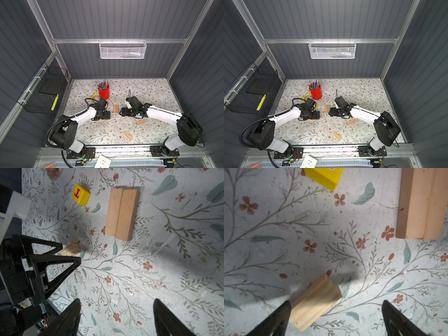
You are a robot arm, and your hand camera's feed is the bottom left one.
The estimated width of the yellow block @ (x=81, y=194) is 3 centimeters.
